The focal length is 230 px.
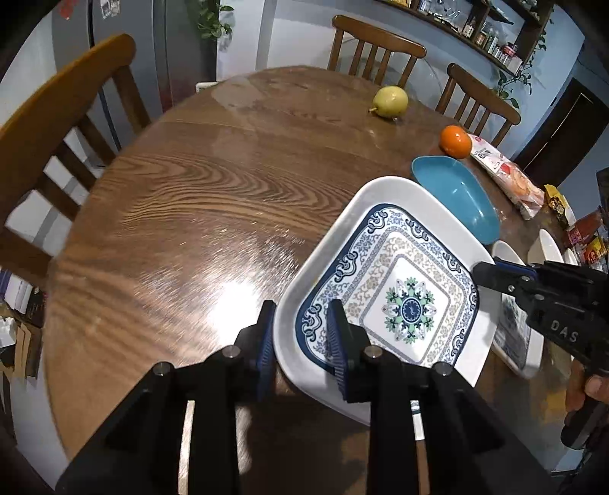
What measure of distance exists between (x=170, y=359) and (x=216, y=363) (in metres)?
0.09

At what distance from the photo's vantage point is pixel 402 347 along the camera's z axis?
12.7 centimetres

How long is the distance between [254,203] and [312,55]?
4.163 feet

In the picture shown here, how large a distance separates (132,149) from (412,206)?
300 millimetres

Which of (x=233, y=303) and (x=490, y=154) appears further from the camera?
(x=490, y=154)

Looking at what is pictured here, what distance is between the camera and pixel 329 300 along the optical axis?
0.13 m

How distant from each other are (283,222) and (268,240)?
0.82 inches

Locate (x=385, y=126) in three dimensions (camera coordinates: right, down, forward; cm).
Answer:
(12.6, -19.3, 31.5)

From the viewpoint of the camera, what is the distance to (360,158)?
0.831 feet

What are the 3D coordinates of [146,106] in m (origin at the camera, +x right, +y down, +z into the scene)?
(-0.700, -0.630, 0.702)

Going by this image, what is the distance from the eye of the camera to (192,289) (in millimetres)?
149

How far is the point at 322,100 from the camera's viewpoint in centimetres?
31.8

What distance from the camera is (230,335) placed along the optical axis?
0.458 ft

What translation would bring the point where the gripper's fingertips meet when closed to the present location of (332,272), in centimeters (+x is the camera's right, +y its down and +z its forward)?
(1.6, -2.2, 0.3)

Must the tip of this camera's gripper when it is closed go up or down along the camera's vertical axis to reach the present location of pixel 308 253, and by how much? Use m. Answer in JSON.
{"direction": "up", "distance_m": 0.032}

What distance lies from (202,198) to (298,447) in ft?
0.68

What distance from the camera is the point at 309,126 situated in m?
0.27

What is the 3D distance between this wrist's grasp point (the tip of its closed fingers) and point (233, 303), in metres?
0.05

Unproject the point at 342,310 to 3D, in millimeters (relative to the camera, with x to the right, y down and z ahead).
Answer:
(17, 29, 107)

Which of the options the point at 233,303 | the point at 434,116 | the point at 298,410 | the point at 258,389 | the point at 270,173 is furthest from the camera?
the point at 434,116

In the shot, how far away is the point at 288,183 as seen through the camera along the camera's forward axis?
0.696 feet

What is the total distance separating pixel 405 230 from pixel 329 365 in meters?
0.10

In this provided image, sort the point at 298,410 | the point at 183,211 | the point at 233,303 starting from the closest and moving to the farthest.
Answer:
the point at 298,410 → the point at 233,303 → the point at 183,211

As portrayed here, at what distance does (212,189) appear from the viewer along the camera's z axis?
0.19 metres

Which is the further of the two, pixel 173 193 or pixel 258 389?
pixel 173 193

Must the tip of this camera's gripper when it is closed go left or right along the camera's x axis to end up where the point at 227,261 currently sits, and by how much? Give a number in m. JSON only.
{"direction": "left", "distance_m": 0.057}

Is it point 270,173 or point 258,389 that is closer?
point 258,389
